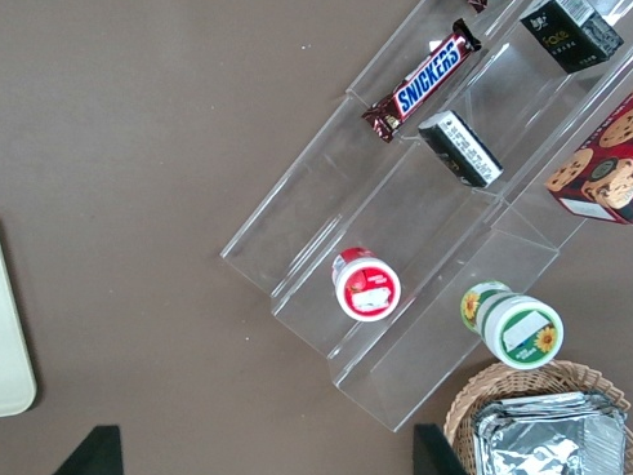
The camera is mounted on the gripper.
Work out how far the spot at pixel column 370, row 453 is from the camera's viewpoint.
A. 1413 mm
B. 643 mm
B. 643 mm
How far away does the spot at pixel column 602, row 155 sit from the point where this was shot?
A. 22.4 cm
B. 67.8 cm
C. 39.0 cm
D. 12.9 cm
C. 39.0 cm
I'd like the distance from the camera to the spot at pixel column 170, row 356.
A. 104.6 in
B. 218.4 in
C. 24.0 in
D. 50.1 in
C. 24.0 in
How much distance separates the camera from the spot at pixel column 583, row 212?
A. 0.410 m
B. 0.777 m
A. 0.410 m
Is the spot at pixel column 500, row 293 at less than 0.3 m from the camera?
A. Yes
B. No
B. No
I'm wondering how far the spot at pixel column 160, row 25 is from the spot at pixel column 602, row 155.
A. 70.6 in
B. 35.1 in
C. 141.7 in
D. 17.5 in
D. 17.5 in
